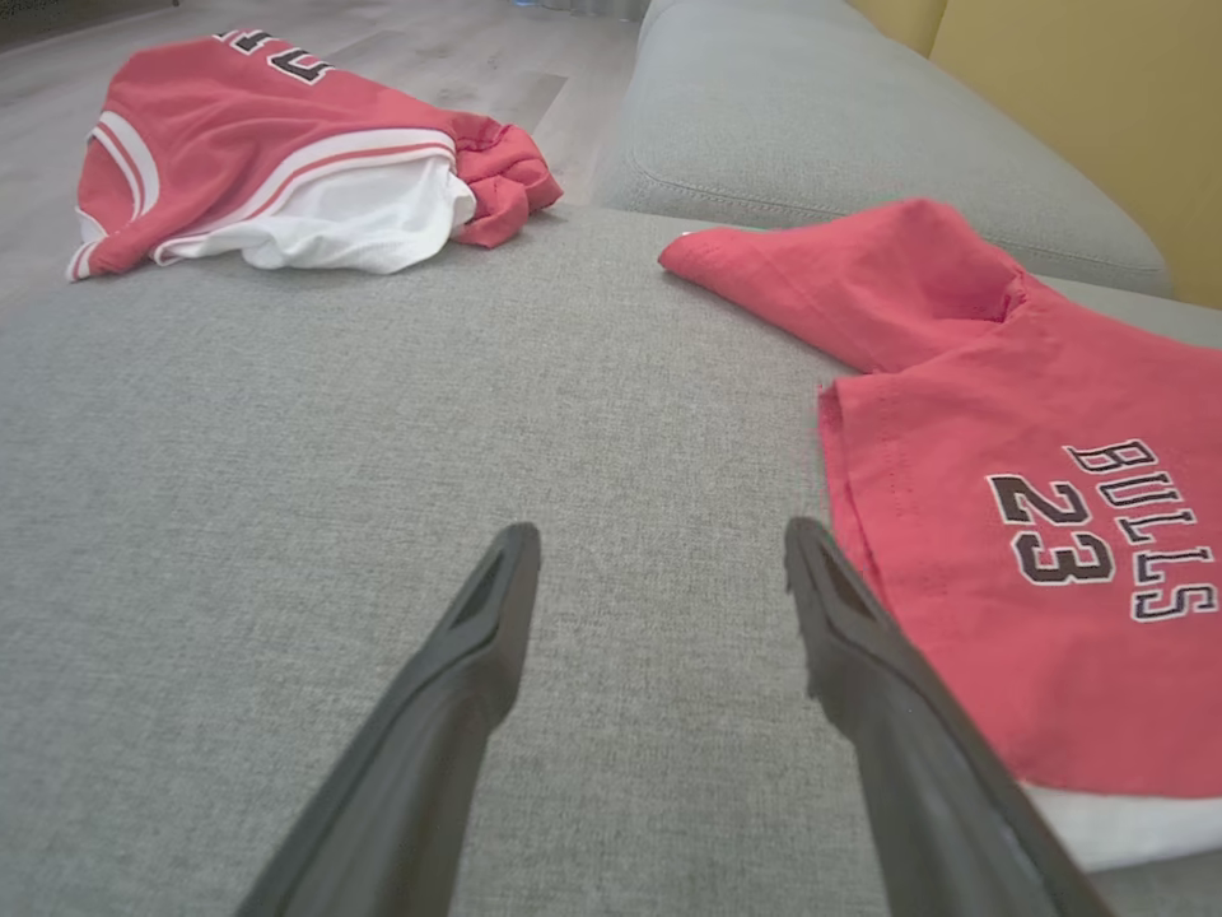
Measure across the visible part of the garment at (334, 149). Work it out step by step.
True size ~ 22.5 cm
Edges: (85, 156), (533, 145)
Size in the image = sqrt((533 - 85)**2 + (156 - 145)**2) = 448 px
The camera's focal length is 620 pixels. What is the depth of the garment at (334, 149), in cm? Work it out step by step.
Depth = focal length * true size / size in the image = 620 * 22.5 / 448 = 31.1 cm
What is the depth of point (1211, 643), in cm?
16.7
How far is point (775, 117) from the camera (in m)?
0.597
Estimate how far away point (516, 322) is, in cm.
25.1
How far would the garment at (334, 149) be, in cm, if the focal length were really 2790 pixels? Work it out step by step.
Depth = focal length * true size / size in the image = 2790 * 22.5 / 448 = 140.1 cm
